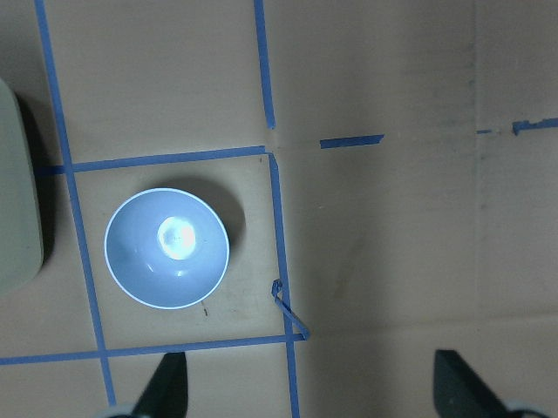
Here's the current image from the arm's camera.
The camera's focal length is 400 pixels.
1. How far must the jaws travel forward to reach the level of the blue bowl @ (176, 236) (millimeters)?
331mm
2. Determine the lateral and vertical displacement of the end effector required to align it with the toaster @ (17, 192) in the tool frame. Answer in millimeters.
310mm to the left and 46mm up
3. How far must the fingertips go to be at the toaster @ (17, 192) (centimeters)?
43.5cm
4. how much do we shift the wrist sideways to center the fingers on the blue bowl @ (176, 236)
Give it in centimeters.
14.0cm to the left
